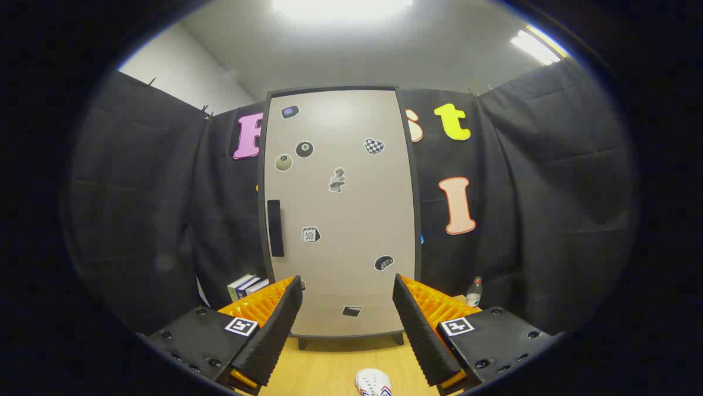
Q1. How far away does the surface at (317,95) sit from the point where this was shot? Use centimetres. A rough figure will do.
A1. 45 cm

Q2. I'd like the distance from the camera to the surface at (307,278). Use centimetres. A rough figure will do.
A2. 41 cm

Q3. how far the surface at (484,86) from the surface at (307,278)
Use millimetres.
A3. 1412 mm

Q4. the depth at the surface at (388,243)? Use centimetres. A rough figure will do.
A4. 42 cm

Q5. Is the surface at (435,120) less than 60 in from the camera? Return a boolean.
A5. true

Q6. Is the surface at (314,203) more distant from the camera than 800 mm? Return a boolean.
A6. false

